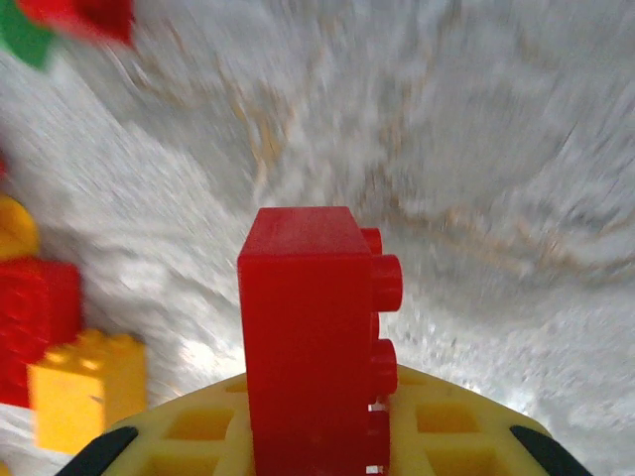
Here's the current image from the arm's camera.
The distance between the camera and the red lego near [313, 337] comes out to 60 millimeters.
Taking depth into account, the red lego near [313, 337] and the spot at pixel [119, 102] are 151 millimeters apart.
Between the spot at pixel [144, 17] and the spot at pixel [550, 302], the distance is 196 millimeters.
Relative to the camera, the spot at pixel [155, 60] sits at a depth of 157 millimeters.
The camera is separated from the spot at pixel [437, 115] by 143 millimeters.
